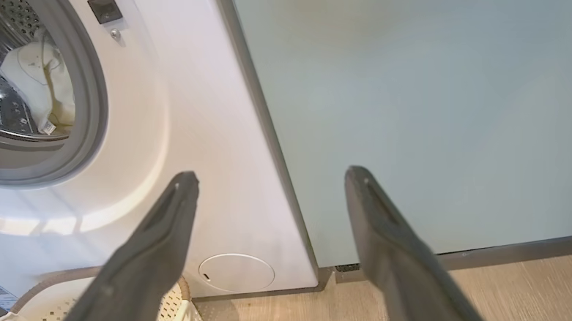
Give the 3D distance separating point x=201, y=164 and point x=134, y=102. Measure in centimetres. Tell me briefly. They're about 9.4 centimeters apart.
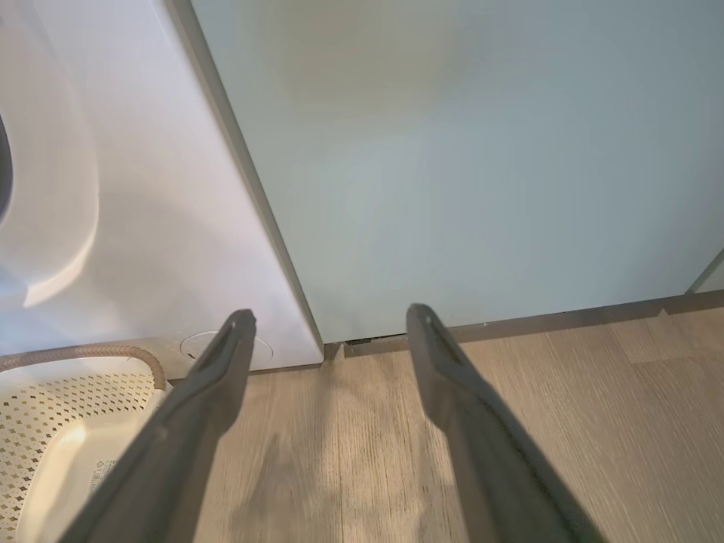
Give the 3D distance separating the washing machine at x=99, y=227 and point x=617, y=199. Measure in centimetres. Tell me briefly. They're about 41.1 centimeters apart.
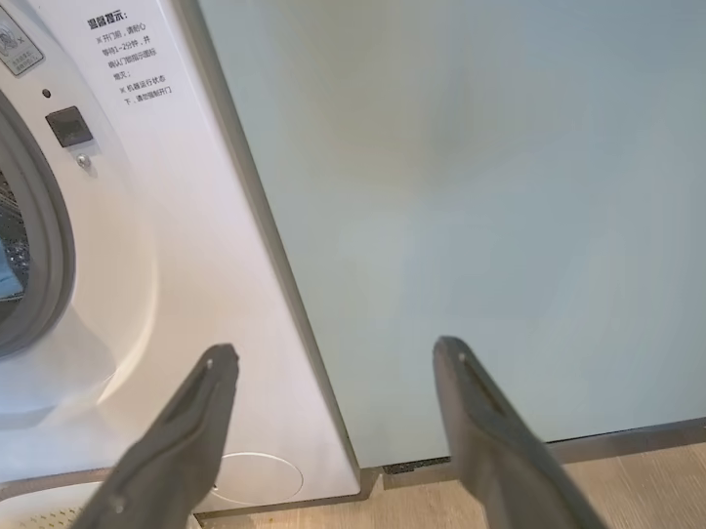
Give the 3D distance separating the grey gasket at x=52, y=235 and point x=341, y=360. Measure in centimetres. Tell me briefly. They're about 24.6 centimeters apart.
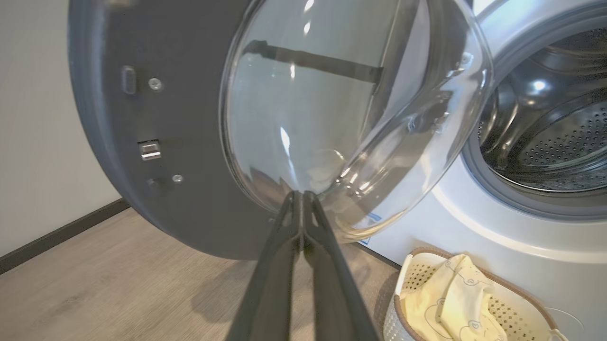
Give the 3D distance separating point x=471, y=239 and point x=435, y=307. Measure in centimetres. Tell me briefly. They're about 16.0 centimeters apart.
